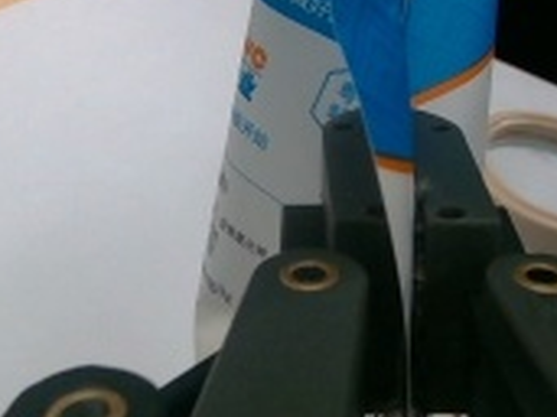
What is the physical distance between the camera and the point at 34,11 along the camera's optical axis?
50.3cm

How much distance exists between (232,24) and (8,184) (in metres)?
0.22

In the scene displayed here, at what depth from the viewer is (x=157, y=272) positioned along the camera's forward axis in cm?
34.4

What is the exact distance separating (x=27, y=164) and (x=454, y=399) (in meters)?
0.34

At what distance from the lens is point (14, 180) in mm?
378

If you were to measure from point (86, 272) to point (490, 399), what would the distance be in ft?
0.93

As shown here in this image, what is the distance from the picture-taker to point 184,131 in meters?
0.42

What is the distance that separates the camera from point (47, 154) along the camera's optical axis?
15.55 inches

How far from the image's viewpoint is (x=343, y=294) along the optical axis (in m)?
0.07

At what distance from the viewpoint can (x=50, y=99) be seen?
432 millimetres

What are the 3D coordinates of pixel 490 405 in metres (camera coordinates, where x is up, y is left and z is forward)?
(-0.022, -0.024, 0.077)

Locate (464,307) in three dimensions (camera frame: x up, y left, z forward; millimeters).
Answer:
(-12, -23, 84)

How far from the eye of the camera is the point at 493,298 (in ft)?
0.24

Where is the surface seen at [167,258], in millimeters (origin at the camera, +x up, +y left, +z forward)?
(-24, 53, 350)

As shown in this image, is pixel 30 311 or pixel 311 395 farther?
pixel 30 311

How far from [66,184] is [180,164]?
61 millimetres

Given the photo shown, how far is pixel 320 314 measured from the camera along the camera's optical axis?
0.07 m

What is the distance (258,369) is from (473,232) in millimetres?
34

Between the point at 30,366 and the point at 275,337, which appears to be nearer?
the point at 275,337

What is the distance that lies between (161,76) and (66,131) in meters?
0.08

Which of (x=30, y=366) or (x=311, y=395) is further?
(x=30, y=366)
